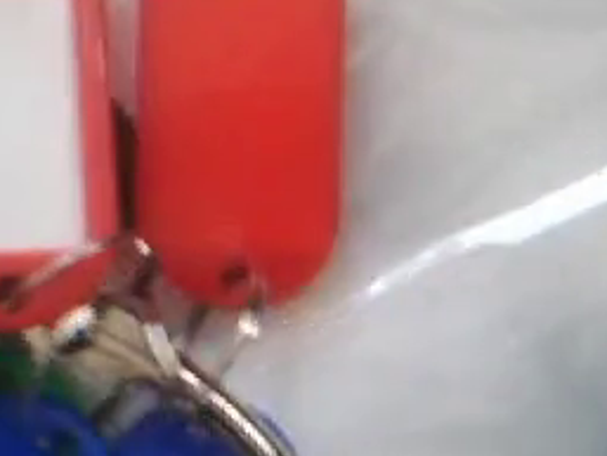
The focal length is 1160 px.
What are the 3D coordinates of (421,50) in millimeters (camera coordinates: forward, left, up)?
(137, -14, 21)

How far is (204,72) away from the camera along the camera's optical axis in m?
0.112

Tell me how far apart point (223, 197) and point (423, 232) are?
1.28 inches

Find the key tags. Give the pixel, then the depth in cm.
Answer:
(10, 107), 10.4 cm

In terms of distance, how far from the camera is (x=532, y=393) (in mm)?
138

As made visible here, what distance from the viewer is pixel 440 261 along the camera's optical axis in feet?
0.449

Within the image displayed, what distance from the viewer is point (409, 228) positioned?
0.136 m

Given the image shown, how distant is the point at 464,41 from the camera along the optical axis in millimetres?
138

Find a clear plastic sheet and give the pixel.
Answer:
(577, 202)

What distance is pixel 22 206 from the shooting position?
10.3 cm

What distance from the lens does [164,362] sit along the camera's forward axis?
0.360 ft

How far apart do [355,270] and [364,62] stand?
0.079ft

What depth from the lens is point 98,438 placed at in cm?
11.0

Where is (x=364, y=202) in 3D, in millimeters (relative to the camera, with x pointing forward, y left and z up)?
(135, -7, 3)

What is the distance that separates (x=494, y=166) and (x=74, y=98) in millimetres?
55
